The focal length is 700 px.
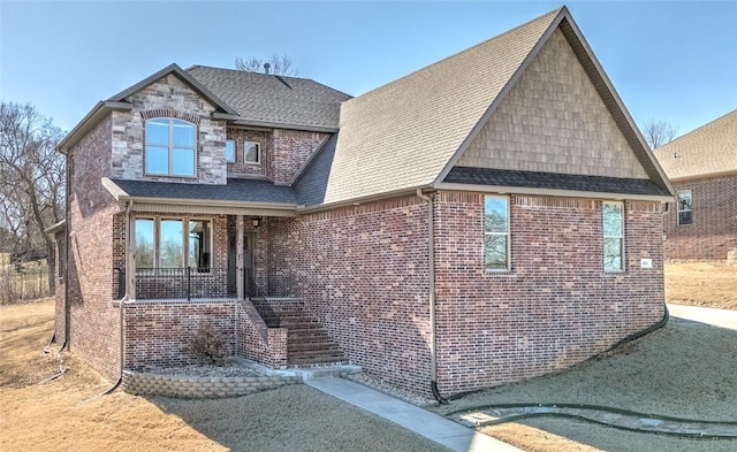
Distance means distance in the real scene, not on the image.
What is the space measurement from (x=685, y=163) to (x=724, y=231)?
3.50 m

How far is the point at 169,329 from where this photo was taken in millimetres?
15812

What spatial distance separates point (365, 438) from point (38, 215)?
38.3m

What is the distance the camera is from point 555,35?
48.9 feet

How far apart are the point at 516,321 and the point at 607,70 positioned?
5.98 meters

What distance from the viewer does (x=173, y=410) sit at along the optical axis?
1324 cm

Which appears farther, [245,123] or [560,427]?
[245,123]

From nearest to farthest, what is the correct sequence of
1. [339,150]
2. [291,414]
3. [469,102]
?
[291,414] → [469,102] → [339,150]

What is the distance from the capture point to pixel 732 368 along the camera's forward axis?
13.2 metres

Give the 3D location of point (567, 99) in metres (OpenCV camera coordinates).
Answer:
(4.27, -2.72, 15.01)

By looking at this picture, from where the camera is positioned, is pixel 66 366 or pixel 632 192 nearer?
pixel 632 192

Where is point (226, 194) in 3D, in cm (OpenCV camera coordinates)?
(-353, -77, 1733)

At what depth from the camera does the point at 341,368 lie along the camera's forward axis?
49.1 feet

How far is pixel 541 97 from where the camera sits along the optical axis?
48.2ft

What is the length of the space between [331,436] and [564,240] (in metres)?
6.70

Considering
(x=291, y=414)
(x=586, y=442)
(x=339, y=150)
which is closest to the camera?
(x=586, y=442)

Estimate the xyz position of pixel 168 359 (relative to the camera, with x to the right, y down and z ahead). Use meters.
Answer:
(-4.50, 3.01, 15.73)

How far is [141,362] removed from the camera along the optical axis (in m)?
15.5

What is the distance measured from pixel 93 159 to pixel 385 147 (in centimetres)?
814

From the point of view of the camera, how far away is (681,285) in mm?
22453

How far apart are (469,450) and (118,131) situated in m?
11.9

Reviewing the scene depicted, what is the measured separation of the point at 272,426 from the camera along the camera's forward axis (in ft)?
38.0
